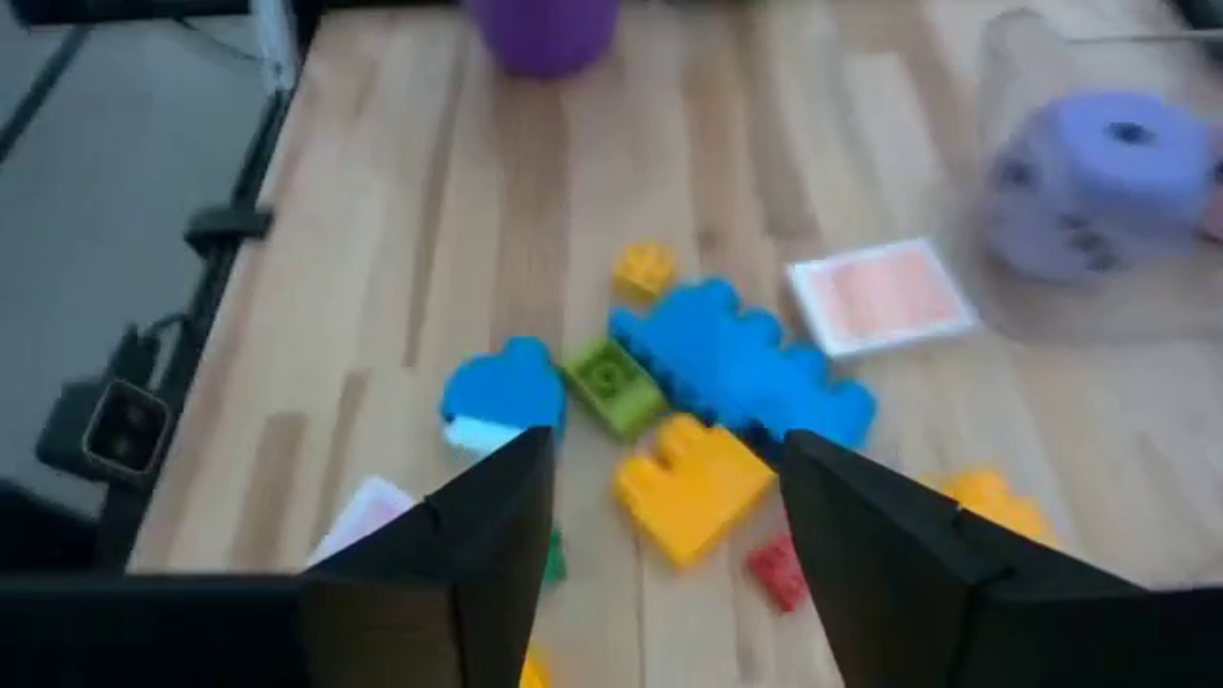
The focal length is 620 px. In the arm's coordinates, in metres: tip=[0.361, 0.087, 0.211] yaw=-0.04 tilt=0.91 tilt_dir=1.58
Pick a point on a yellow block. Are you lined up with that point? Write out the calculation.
Yellow block: at (692, 486)
Spot straight below the gripper: (661, 627)
Gap right in the image ≈ 0.018 m
Gap up in the image ≈ 0.060 m
Image right, in the arm's axes = (cos(yaw), sin(yaw)) = (cos(-0.04), sin(-0.04)) = (0.999, -0.040)
Image up, in the arm's axes = (-sin(yaw), cos(yaw)) = (0.040, 0.999)
Move = gap right * image right + gap up * image up = 0.018 * (0.999, -0.040) + 0.060 * (0.040, 0.999) = (0.020, 0.059) m
Goal = tip + move = (0.361, 0.087) + (0.020, 0.059) = (0.381, 0.146) m
Distance to move = sqrt(0.020^2 + 0.059^2) = 0.062 m
Lined up (within 0.02 m)? 0.062 >= 0.02, so no
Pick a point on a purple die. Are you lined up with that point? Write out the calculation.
Purple die: at (1109, 182)
Spot straight below the gripper: (661, 627)
Gap right in the image ≈ 0.236 m
Gap up in the image ≈ 0.197 m
Image right, in the arm's axes = (cos(yaw), sin(yaw)) = (cos(-0.04), sin(-0.04)) = (0.999, -0.040)
Image up, in the arm's axes = (-sin(yaw), cos(yaw)) = (0.040, 0.999)
Move = gap right * image right + gap up * image up = 0.236 * (0.999, -0.040) + 0.197 * (0.040, 0.999) = (0.244, 0.187) m
Goal = tip + move = (0.361, 0.087) + (0.244, 0.187) = (0.605, 0.274) m
Distance to move = sqrt(0.244^2 + 0.187^2) = 0.307 m
Lined up (within 0.02 m)? 0.307 >= 0.02, so no
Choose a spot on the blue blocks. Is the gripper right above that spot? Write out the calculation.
Blue blocks: at (736, 364)
Spot straight below the gripper: (661, 627)
Gap right in the image ≈ 0.045 m
Gap up in the image ≈ 0.126 m
Image right, in the arm's axes = (cos(yaw), sin(yaw)) = (cos(-0.04), sin(-0.04)) = (0.999, -0.040)
Image up, in the arm's axes = (-sin(yaw), cos(yaw)) = (0.040, 0.999)
Move = gap right * image right + gap up * image up = 0.045 * (0.999, -0.040) + 0.126 * (0.040, 0.999) = (0.050, 0.124) m
Goal = tip + move = (0.361, 0.087) + (0.050, 0.124) = (0.411, 0.211) m
Distance to move = sqrt(0.050^2 + 0.124^2) = 0.134 m
Lined up (within 0.02 m)? 0.134 >= 0.02, so no
